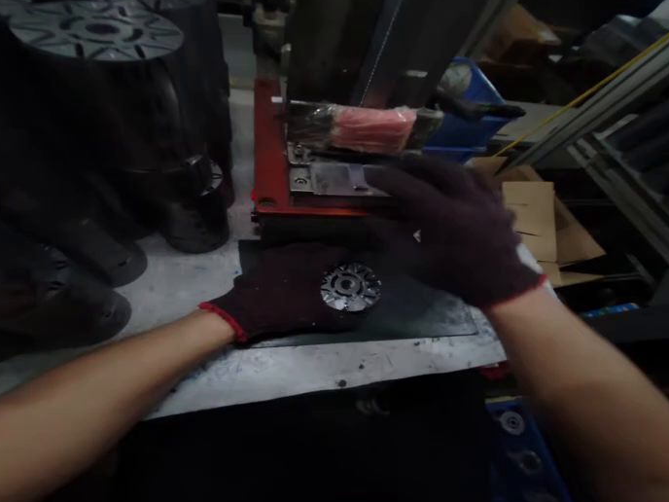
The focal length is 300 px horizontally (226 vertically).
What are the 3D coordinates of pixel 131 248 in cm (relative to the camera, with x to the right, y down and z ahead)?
(-20.5, -0.3, 29.4)

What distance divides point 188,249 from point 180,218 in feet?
0.253

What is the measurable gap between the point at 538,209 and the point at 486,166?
7.57 inches

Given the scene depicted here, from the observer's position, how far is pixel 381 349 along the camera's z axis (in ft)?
1.057

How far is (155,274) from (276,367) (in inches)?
7.32

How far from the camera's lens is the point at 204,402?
257 mm

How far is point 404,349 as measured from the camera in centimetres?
32.9

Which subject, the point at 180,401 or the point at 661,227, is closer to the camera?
the point at 180,401

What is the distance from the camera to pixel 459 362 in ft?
1.097

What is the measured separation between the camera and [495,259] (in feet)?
0.738

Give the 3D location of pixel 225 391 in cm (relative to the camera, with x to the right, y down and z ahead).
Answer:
(-10.2, 17.3, 26.5)

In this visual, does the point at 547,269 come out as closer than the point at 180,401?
No

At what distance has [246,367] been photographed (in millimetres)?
283

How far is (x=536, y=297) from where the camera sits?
0.763 ft

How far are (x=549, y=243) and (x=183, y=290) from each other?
2.280 ft

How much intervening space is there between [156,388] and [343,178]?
0.283 metres

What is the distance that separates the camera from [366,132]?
0.867 ft

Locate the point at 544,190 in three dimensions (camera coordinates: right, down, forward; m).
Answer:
(0.446, -0.168, 0.696)

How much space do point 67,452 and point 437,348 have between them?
13.40 inches

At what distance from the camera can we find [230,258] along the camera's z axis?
1.160 feet
